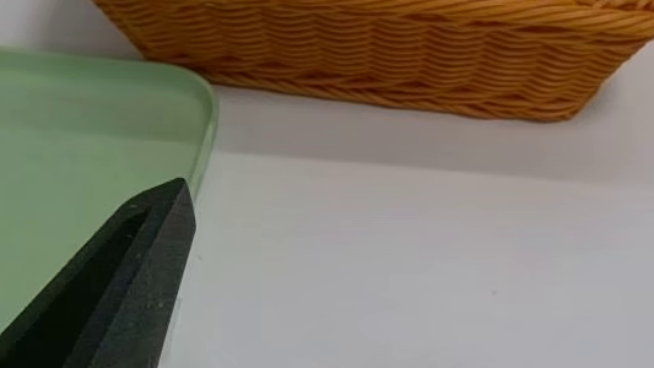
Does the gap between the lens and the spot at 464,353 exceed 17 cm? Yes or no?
yes
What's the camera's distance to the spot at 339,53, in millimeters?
That's 377 mm.
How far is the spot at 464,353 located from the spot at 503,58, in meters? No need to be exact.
Around 0.14 m.
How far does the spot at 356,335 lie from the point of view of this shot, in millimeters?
About 310 mm.
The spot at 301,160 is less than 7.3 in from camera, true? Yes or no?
no
